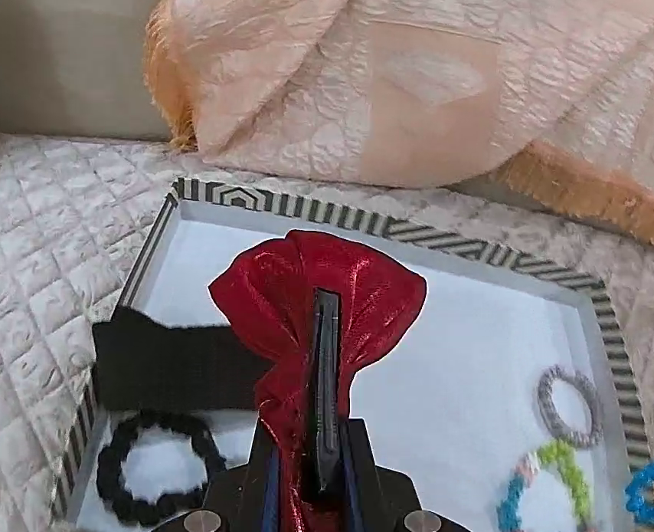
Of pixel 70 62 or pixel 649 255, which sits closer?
pixel 70 62

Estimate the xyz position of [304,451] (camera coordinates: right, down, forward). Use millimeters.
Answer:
(-5, 42, 103)

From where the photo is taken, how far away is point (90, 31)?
343mm

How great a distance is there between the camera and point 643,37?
29.2 cm

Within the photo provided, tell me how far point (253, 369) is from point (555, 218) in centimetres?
34.7

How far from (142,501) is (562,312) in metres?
0.327

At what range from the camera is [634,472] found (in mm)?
238

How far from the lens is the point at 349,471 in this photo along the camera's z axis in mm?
90

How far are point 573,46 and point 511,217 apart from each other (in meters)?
0.172

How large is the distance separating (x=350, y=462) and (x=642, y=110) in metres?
0.407

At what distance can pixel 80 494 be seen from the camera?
0.605ft

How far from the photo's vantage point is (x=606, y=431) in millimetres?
276

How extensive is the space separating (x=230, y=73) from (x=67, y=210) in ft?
0.533

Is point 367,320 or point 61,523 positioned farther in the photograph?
point 61,523

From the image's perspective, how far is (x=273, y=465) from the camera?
0.302ft

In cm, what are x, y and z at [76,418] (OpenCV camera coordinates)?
(-11.6, 6.8, 18.7)

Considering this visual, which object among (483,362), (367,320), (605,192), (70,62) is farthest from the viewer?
(605,192)

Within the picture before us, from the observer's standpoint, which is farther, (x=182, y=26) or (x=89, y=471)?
(x=182, y=26)

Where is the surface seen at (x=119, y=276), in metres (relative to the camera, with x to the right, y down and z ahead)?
(-0.136, 0.004, 0.289)

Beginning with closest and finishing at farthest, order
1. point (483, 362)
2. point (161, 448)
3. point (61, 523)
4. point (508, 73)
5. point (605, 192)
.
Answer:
point (61, 523), point (161, 448), point (483, 362), point (508, 73), point (605, 192)

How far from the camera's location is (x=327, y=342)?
116 mm

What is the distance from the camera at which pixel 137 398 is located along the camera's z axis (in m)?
0.206

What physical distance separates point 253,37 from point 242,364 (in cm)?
22.9
